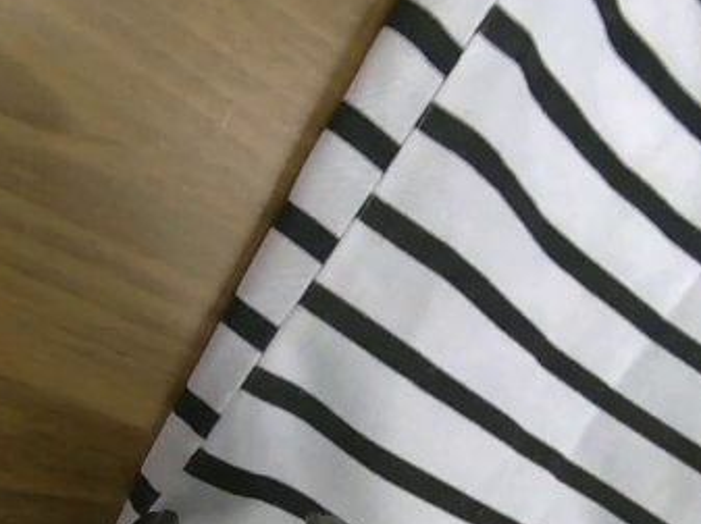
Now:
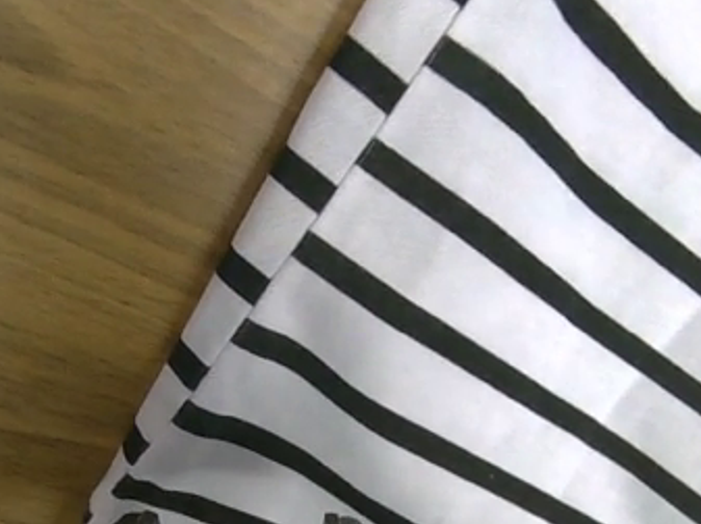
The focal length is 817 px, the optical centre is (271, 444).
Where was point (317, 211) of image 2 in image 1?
[321, 261]
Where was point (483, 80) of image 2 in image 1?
[466, 141]
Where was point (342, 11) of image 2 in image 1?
[332, 80]
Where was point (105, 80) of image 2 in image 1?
[110, 135]
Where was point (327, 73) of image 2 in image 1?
[326, 135]
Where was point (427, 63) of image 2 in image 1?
[417, 126]
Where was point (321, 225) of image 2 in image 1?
[325, 275]
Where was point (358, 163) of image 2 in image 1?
[358, 217]
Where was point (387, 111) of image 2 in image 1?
[384, 169]
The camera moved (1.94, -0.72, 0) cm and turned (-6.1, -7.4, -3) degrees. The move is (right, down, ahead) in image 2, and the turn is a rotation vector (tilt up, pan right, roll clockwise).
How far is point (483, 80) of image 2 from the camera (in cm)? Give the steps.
Same point in image 1: (466, 141)
Lens distortion: small
Corrected for the turn = (466, 141) rotated by (6.1, 7.4, 3) degrees = (614, 36)
Disparity in x = 614 - 483 = 131 px
Pixels from centre = 614 - 271 = 343 px
Depth = (focal length · move right - pixels from centre · move ahead) / disparity = (817 · 1.94 - 343 · 0) / 131 = (1584.98 - 0) / 131 = 1584.98 / 131 = 12.1 cm
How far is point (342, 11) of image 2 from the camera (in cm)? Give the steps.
Same point in image 1: (332, 80)
Lens distortion: small
Corrected for the turn = (332, 80) rotated by (6.1, 7.4, 3) degrees = (469, -32)
Disparity in x = 469 - 342 = 127 px
Pixels from centre = 469 - 271 = 198 px
Depth = (focal length · move right - pixels from centre · move ahead) / disparity = (817 · 1.94 - 198 · 0) / 127 = (1584.98 - 0) / 127 = 1584.98 / 127 = 12.5 cm
